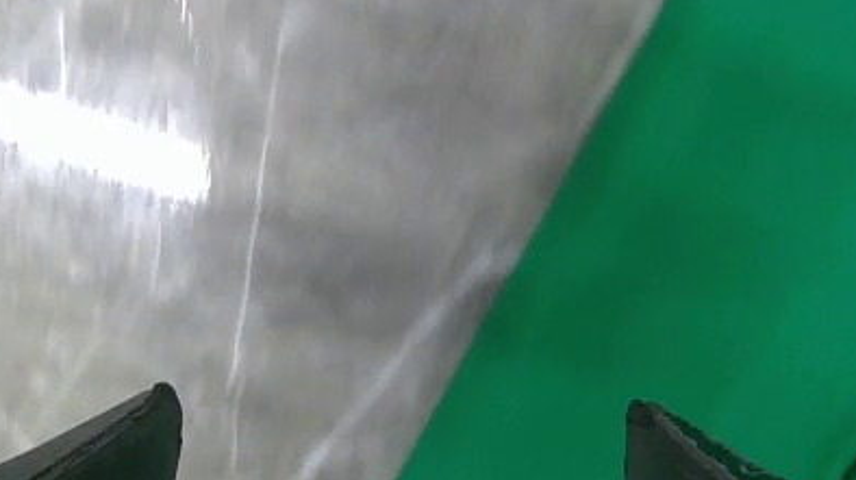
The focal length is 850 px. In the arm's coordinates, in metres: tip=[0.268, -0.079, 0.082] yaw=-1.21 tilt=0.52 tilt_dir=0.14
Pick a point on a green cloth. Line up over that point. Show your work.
Green cloth: pixel (835, 233)
Going straight down, the gripper lands at: (376, 279)
Error right in the image ≈ 0.119 m
Error up in the image ≈ 0.012 m
Image right, in the arm's axes = (cos(yaw), sin(yaw)) = (cos(-1.21), sin(-1.21)) = (0.353, -0.936)
Image up, in the arm's axes = (-sin(yaw), cos(yaw)) = (0.936, 0.353)
Move = error right × image right + error up × image up = 0.119 × (0.353, -0.936) + 0.012 × (0.936, 0.353) = (0.053, -0.107) m
Goal = tip + move = (0.268, -0.079) + (0.053, -0.107) = (0.321, -0.186) m
Distance to move = √(0.053² + (-0.107)²) = 0.119 m
Lined up to begin with (within 0.02 m)? 0.119 ≥ 0.02, so no
